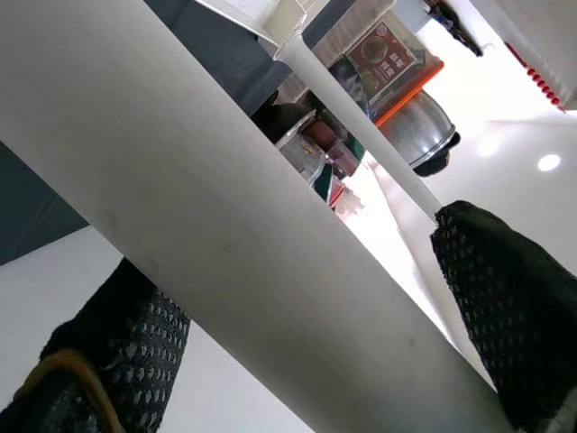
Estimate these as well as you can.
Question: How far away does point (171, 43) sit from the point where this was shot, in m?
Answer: 0.071 m

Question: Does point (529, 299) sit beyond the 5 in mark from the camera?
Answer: no

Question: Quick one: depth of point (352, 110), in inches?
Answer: 17.9 in

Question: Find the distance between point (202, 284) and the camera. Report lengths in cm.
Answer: 6.3 cm

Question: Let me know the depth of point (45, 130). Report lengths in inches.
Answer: 2.4 in

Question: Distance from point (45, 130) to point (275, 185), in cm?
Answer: 4.0 cm

